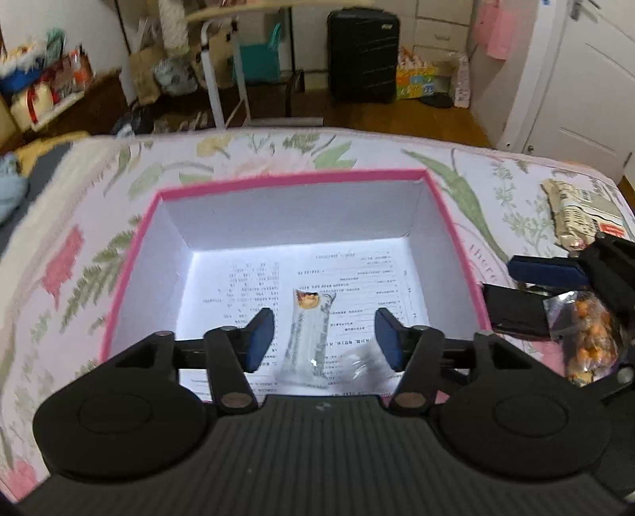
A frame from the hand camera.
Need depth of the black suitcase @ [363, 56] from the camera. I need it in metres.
1.268 m
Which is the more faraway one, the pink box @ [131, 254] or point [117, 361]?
the pink box @ [131, 254]
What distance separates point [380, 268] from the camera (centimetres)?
33.7 cm
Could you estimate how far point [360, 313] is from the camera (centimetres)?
30.5 cm
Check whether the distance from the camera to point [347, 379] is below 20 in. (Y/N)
Y
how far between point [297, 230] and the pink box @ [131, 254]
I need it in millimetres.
185 mm
